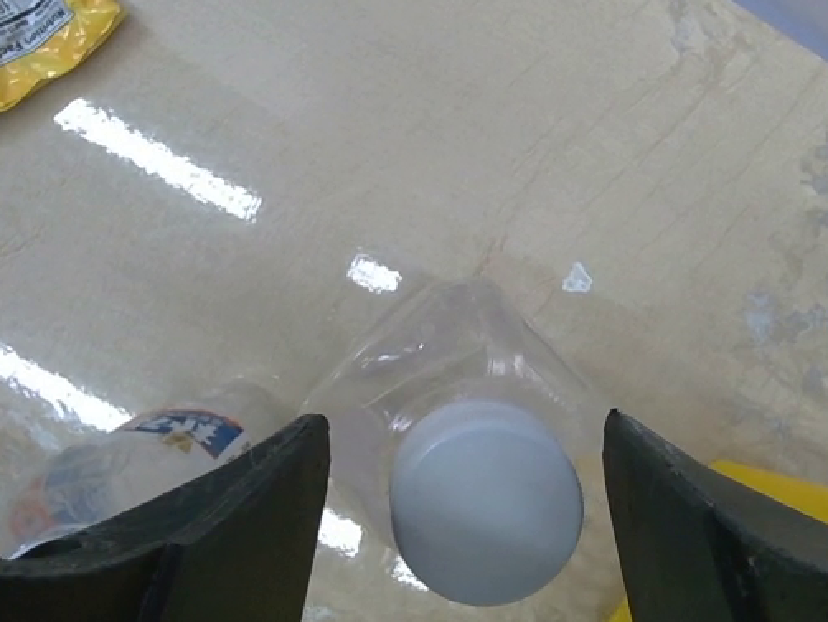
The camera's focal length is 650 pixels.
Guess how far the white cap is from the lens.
13.1 centimeters
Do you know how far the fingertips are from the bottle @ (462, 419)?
1.6 centimeters
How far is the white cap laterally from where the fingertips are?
0.4 centimeters to the right
